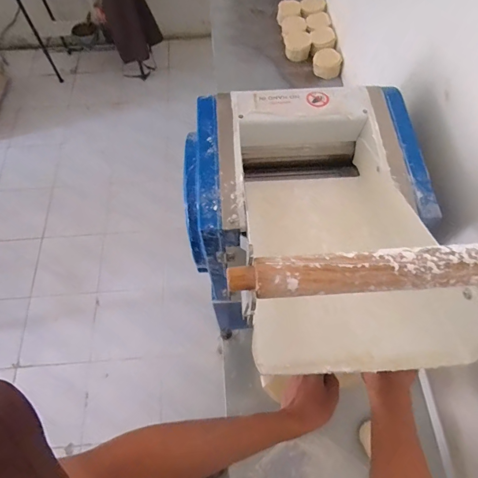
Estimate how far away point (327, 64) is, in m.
1.028
